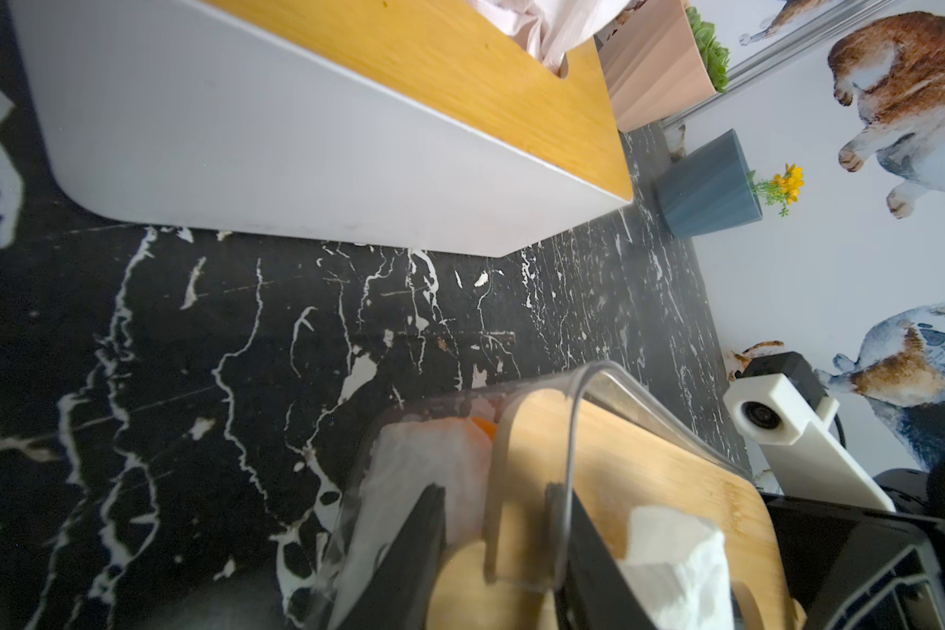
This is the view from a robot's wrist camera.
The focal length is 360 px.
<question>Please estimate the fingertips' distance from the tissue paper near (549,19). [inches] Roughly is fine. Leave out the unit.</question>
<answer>7</answer>
